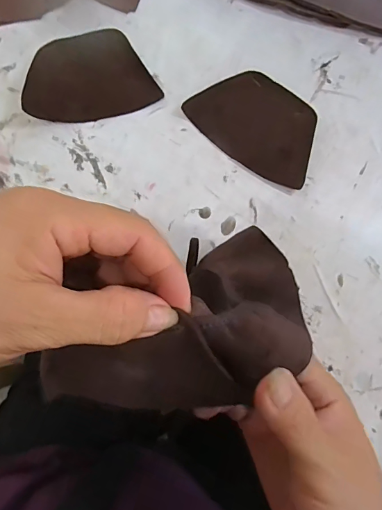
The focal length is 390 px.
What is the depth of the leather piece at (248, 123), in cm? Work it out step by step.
Opposite edges: (182, 103), (304, 184)
Real size: about 11.8 cm
Size in pixels = sqrt((304 - 182)^2 + (184 - 103)^2) = 146 px
Distance = focal length * real size / size in pixels = 390 * 11.8 / 146 = 31.5 cm
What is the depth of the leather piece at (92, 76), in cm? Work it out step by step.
Opposite edges: (21, 108), (153, 78)
Real size: about 10.9 cm
Size in pixels = sqrt((153 - 21)^2 + (108 - 78)^2) = 135 px
Distance = focal length * real size / size in pixels = 390 * 10.9 / 135 = 31.5 cm
